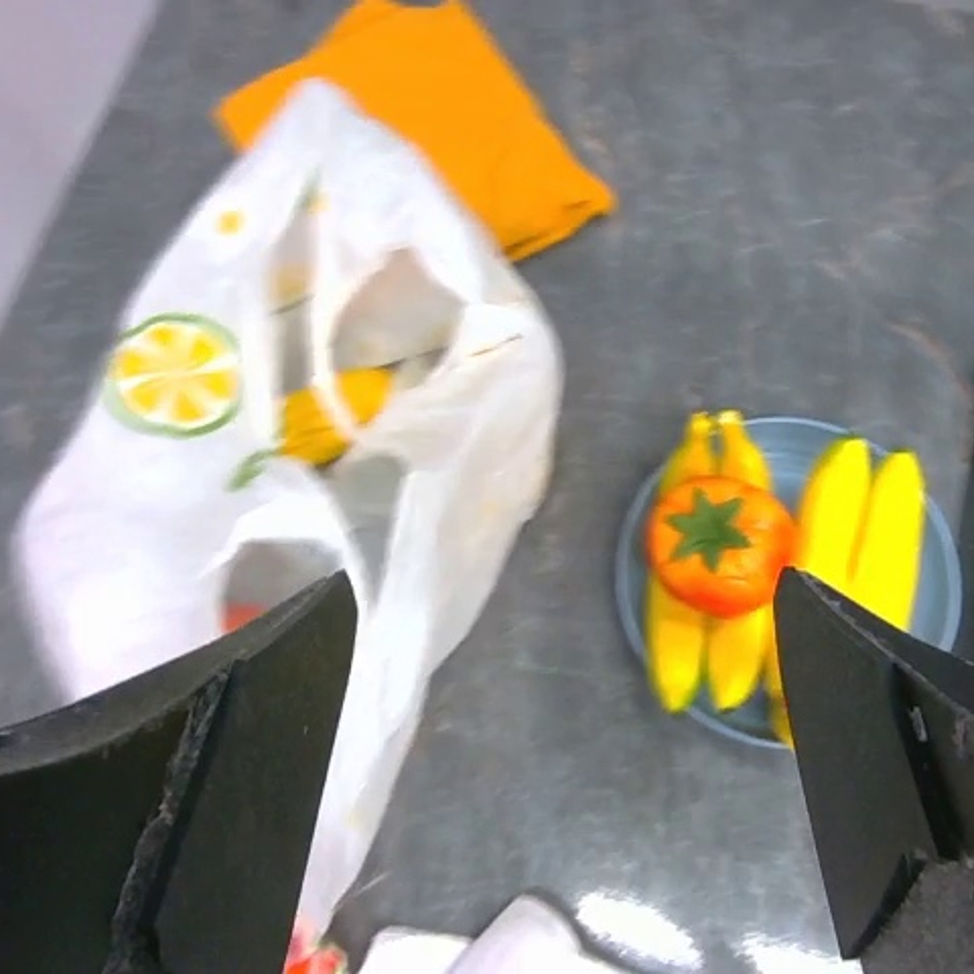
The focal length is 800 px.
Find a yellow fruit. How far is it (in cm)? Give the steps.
Pixel: (883, 573)
Opposite edges: (861, 532), (921, 544)
Size in the image = sqrt((921 - 861)**2 + (544 - 532)**2) = 61 px
Actual size ~ 3.4 cm
Distance = focal length * actual size / size in the image = 800 * 3.4 / 61 = 44.6 cm
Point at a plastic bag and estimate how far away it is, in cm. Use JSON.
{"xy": [329, 258], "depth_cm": 41.4}
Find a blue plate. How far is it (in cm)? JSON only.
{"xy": [790, 445], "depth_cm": 51.1}
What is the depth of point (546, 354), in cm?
38.6
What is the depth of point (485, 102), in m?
0.600
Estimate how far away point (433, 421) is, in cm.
38.3
